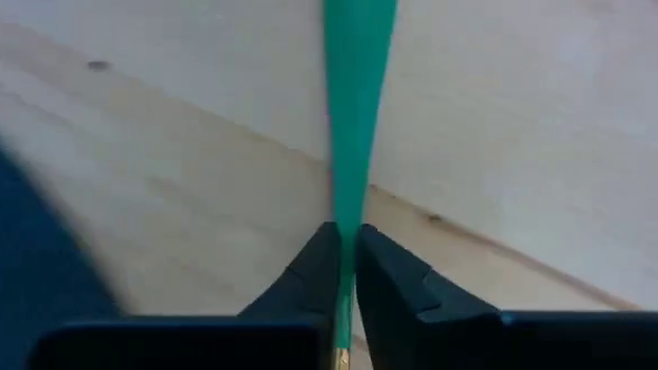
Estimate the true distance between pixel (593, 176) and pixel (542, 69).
3.8 cm
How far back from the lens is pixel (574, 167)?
11.3 cm
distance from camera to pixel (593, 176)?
11.4 cm
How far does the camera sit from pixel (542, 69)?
10.6 cm
